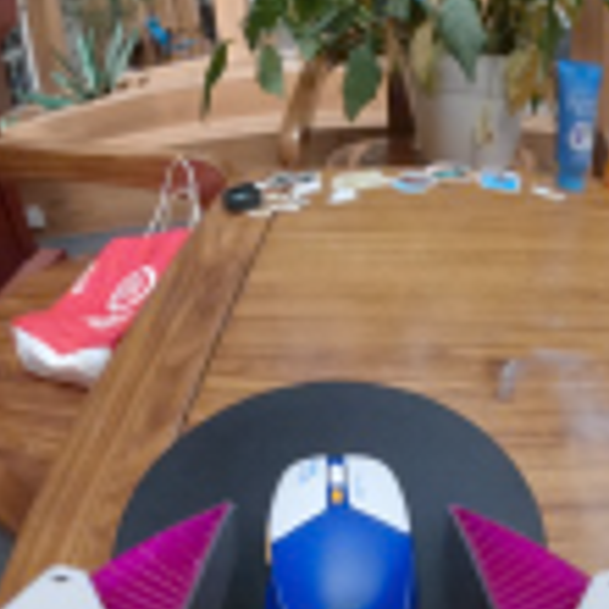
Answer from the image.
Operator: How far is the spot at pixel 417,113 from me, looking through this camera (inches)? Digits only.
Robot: 37.7
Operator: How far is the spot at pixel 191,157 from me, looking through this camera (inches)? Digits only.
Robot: 29.0
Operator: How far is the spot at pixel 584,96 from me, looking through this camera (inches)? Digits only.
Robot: 17.4
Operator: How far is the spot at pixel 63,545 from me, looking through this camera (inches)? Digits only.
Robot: 8.6
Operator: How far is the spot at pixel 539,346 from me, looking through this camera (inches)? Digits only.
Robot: 11.9
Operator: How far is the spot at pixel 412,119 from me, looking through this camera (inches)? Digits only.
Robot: 48.2
